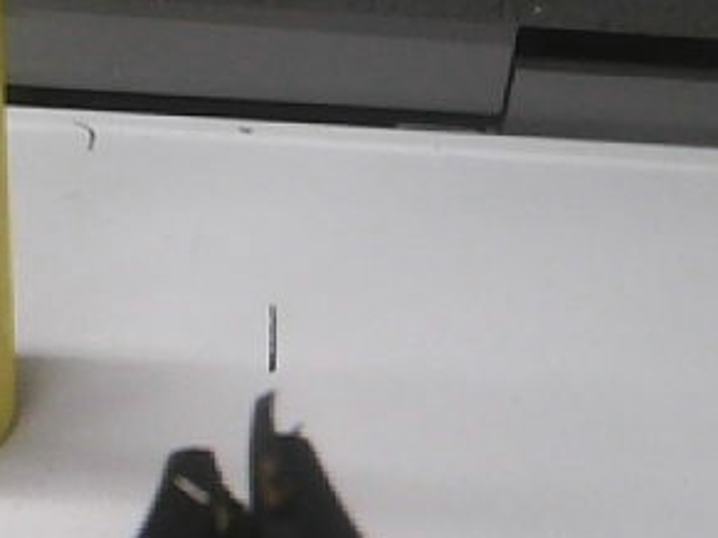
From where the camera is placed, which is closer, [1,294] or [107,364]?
[1,294]

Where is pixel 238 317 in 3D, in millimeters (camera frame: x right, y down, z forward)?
(-42, 17, 419)

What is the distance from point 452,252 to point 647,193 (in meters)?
0.105

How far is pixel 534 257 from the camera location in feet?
1.551

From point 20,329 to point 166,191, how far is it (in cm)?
10.8

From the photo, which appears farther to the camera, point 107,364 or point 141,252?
point 141,252

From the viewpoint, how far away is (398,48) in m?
0.539

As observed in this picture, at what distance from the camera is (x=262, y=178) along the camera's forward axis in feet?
1.648

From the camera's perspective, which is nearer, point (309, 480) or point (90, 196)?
point (309, 480)

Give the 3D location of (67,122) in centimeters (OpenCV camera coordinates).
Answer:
(-12.9, -6.5, 52.8)

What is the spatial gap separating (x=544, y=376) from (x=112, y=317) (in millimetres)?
145

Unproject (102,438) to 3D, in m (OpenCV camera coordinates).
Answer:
(-0.076, 0.050, 0.358)

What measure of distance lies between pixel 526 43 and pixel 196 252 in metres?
0.192

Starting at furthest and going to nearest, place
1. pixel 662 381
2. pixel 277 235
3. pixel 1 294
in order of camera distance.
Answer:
pixel 277 235 → pixel 662 381 → pixel 1 294

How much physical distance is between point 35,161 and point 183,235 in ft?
0.272

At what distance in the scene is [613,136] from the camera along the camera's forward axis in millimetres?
572

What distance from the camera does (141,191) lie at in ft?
1.589

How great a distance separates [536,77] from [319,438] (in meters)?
0.245

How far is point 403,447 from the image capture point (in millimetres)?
373

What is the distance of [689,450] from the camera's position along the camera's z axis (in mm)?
388

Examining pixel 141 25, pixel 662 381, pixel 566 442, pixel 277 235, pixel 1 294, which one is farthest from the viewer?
pixel 141 25

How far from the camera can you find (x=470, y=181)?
51.9 cm

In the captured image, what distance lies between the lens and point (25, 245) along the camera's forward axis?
44.3 centimetres
